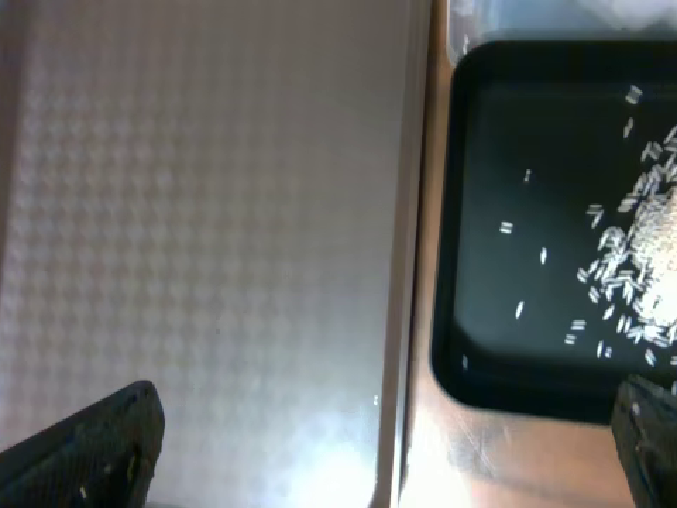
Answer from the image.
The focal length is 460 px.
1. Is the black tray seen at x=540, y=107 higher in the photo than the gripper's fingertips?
yes
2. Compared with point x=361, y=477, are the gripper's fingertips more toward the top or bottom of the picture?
top
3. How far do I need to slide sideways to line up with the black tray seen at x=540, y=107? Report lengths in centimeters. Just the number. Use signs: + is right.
+9.3
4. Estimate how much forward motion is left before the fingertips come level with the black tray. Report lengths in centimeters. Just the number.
20.3
